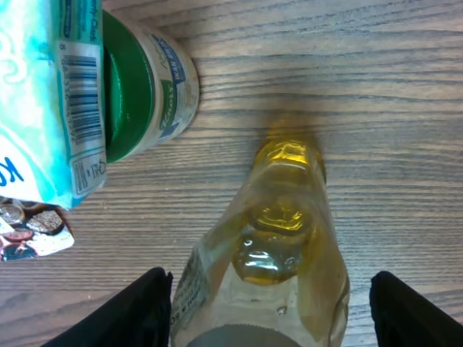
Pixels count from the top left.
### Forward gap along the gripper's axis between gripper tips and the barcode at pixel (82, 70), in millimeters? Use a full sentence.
Measured along the approach axis, the fingertips are short of the barcode at pixel (82, 70) by 25 millimeters.

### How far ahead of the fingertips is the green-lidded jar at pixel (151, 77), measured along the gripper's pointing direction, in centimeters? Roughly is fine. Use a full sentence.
Only counting the approach direction, the green-lidded jar at pixel (151, 77) is forward of the fingertip plane by 6 centimeters.

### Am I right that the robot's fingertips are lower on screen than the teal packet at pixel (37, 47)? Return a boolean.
True.

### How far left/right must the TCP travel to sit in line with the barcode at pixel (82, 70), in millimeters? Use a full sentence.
The lateral move that lines the hand up with the barcode at pixel (82, 70) is 58 millimeters left.

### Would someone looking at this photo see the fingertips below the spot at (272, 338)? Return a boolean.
False.

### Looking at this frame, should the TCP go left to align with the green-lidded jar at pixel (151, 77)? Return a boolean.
True

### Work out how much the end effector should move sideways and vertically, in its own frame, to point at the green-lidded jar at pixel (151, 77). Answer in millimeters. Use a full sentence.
In the end effector's frame, pointing the fingers straight at the green-lidded jar at pixel (151, 77) calls for a shift of 52 millimeters left and 53 millimeters up.

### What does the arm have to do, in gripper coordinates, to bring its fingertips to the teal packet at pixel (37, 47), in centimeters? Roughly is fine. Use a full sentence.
The fingertips will meet the teal packet at pixel (37, 47) after a gripper-frame move of 6 centimeters left, 7 centimeters up and 1 centimeter forward.

